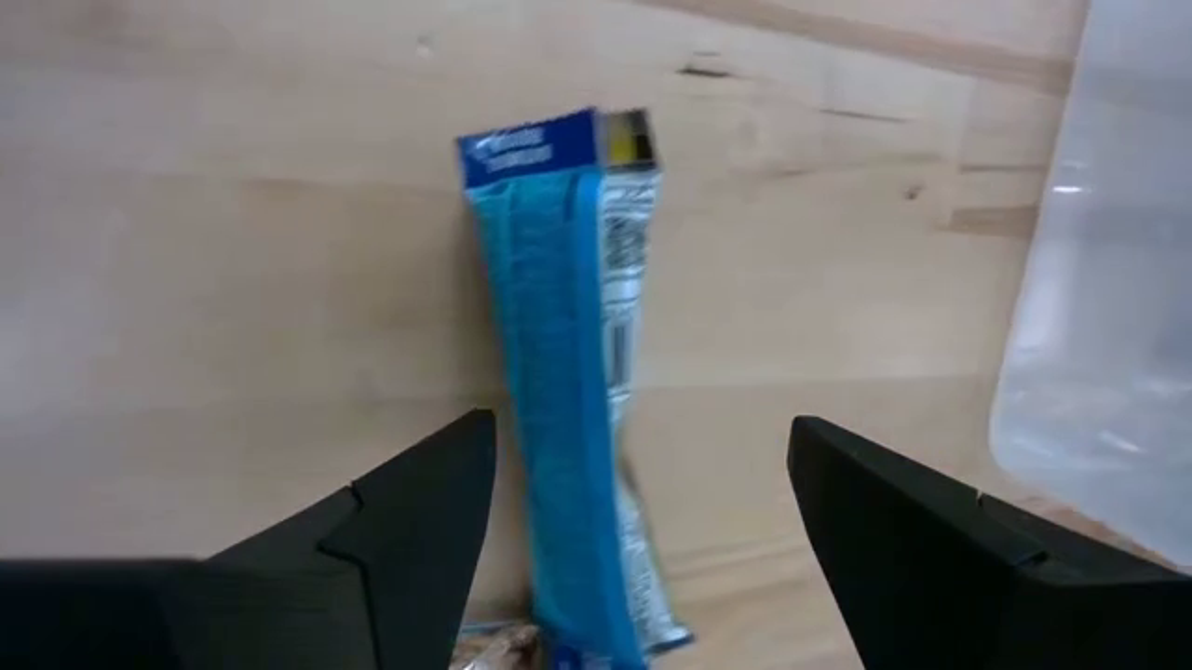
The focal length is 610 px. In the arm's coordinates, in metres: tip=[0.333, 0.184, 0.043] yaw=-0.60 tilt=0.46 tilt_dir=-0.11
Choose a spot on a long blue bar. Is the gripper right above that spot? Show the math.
Long blue bar: pixel (557, 373)
Going straight down, the gripper lands at: (615, 421)
Offset right in the picture ≈ -0.012 m
Offset up in the picture ≈ 0.010 m
Picture right, in the arm's axes = (cos(yaw), sin(yaw)) = (cos(-0.60), sin(-0.60)) = (0.825, -0.565)
Picture up, in the arm's axes = (-sin(yaw), cos(yaw)) = (0.565, 0.825)
Move = offset right * picture right + offset up * picture up = -0.012 * (0.825, -0.565) + 0.010 * (0.565, 0.825) = (-0.004, 0.015) m
Goal = tip + move = (0.333, 0.184) + (-0.004, 0.015) = (0.329, 0.199) m
Distance to move = sqrt((-0.004)^2 + 0.015^2) = 0.016 m
Lined up (within 0.02 m)? 0.016 < 0.02, so yes
